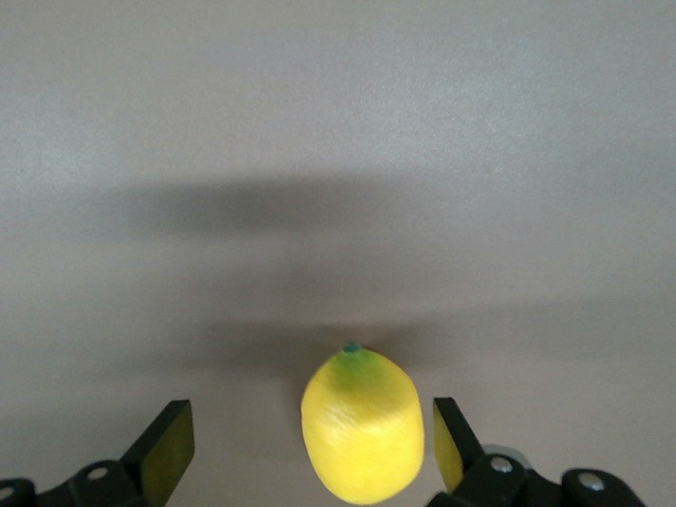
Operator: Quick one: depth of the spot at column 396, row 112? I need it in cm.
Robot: 20.6 centimetres
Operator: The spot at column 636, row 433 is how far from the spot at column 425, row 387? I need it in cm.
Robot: 12.5 centimetres
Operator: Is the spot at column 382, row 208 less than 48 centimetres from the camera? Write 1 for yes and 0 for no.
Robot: 1
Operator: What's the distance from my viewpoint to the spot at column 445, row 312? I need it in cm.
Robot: 22.6 centimetres
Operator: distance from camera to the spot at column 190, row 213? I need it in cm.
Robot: 22.2 centimetres
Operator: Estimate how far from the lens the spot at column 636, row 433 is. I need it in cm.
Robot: 23.4 centimetres
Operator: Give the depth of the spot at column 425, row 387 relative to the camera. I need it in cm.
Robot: 23.5 centimetres
